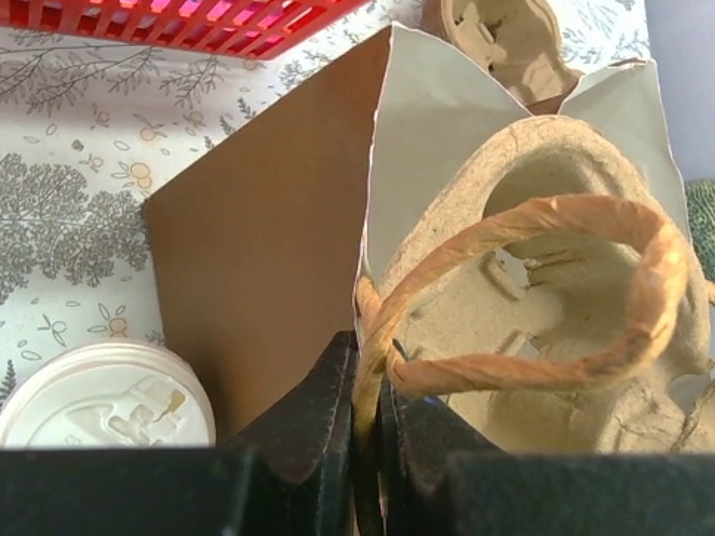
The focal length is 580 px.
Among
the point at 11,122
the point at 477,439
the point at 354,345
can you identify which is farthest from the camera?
the point at 11,122

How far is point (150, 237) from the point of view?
0.359 m

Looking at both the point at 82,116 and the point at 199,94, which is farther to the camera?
the point at 199,94

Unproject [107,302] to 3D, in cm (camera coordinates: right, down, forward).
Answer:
(-14.9, 2.1, 34.9)

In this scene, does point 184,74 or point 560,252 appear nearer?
point 560,252

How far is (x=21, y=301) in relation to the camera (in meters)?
0.328

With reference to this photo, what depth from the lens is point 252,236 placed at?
0.716 feet

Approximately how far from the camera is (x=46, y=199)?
0.338m

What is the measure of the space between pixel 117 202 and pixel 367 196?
0.264 metres

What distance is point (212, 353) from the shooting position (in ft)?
0.897

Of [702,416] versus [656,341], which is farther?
[702,416]

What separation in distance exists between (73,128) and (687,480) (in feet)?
1.244

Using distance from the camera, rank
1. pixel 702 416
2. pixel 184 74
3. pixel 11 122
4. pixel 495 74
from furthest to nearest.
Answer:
pixel 495 74
pixel 184 74
pixel 11 122
pixel 702 416

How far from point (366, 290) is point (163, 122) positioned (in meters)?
0.295

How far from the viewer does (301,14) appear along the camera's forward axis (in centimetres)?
33.8

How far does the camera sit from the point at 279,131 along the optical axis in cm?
19.1

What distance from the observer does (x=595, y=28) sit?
0.589 meters

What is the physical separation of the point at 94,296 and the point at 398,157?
0.882 feet

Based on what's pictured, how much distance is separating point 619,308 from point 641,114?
6.0 cm

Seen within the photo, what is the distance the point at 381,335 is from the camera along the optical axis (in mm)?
112

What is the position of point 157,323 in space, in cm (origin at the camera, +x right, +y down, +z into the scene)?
(-12.4, 3.5, 36.3)

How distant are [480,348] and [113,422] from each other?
0.513ft

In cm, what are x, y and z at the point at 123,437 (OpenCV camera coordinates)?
(-9.8, 7.1, 24.4)
